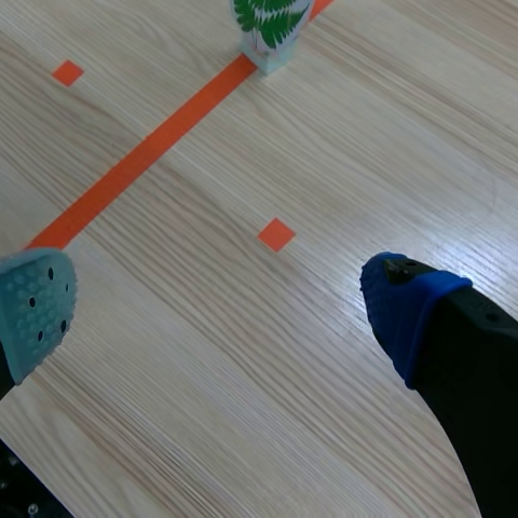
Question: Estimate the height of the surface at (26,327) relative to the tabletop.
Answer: It's 6.9 inches up.

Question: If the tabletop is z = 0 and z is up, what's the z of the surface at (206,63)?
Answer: It's 0.0 inches up.

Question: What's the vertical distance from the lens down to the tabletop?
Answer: The camera is at 10.9 inches.

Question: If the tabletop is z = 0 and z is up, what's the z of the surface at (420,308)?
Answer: Its height is 7.4 inches.

